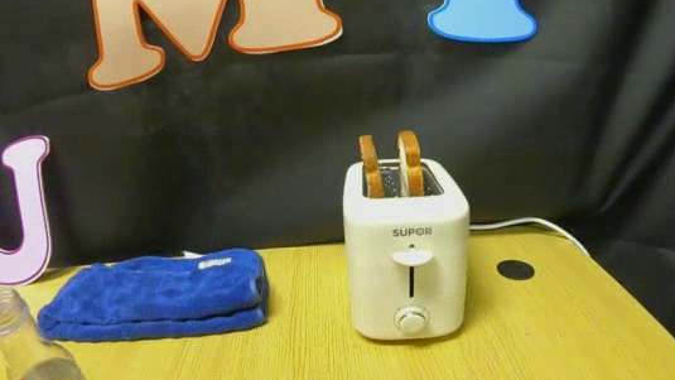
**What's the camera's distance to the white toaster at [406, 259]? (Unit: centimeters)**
It's 37 centimeters away.

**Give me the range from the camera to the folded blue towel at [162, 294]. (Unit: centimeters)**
The camera is 51 centimeters from the folded blue towel at [162, 294].

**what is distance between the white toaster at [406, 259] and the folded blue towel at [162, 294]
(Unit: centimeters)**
They're about 36 centimeters apart.

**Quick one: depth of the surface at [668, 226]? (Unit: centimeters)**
It's roughly 58 centimeters from the lens.

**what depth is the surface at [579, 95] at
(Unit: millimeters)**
551 millimeters.

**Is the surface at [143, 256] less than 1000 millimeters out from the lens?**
yes

